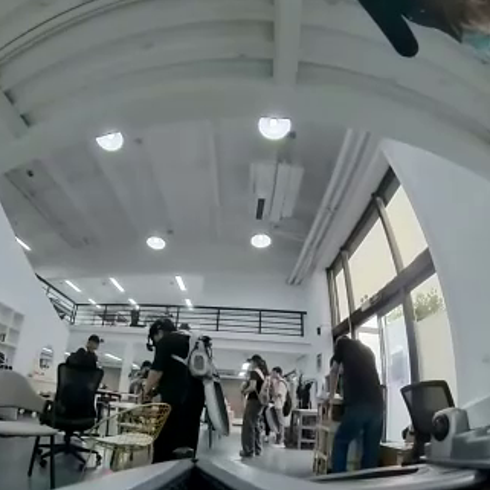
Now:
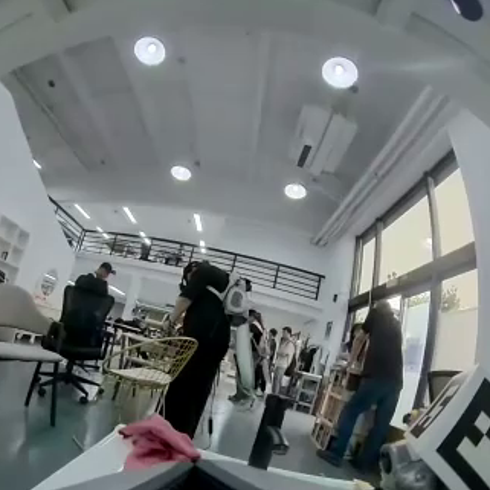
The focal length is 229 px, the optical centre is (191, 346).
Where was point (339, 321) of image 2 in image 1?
[327, 352]
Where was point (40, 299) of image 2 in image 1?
[38, 375]
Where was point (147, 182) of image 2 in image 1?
[127, 254]
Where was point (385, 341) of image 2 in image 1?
[357, 367]
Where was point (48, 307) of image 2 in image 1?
[46, 381]
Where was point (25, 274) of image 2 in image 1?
[22, 352]
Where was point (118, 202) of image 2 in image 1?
[105, 274]
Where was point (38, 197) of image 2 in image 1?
[28, 280]
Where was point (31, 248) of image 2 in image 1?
[26, 327]
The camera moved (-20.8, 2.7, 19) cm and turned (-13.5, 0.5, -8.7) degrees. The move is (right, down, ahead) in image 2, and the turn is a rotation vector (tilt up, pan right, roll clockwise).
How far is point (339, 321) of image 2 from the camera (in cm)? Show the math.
Same point in image 1: (327, 352)
Lens distortion: too large to triangulate
Estimated depth: about 470.4 cm
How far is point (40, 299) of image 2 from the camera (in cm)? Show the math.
Same point in image 1: (38, 375)
Lens distortion: too large to triangulate
Estimated depth: about 390.6 cm
